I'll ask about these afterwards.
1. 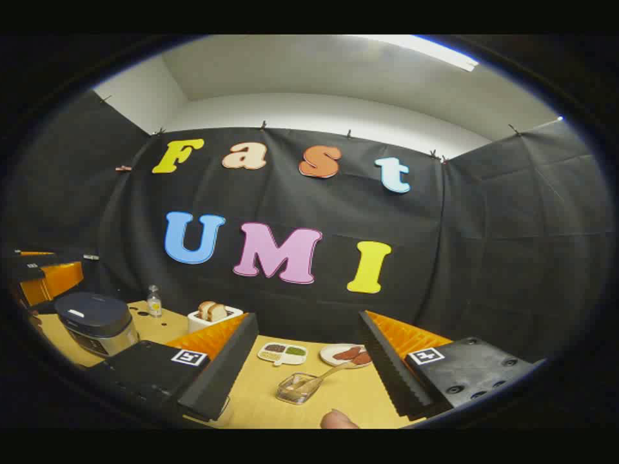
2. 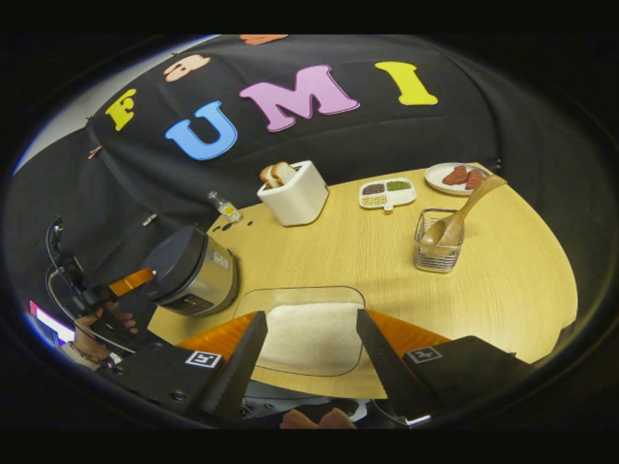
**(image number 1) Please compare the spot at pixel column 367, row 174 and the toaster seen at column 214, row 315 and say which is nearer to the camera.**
The toaster seen at column 214, row 315 is nearer.

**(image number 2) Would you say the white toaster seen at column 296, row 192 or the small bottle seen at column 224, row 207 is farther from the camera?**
The small bottle is farther.

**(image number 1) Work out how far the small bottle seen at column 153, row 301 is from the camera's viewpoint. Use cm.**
About 59.3 centimetres from the camera.

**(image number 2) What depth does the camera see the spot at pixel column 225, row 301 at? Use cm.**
It's about 40.5 centimetres away.

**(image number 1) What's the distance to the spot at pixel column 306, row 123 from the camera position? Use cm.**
Somewhere near 94.9 centimetres.

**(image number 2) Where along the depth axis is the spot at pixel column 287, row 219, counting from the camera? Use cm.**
That's 56.4 centimetres.

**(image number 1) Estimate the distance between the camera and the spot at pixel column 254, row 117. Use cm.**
Somewhere near 96.1 centimetres.

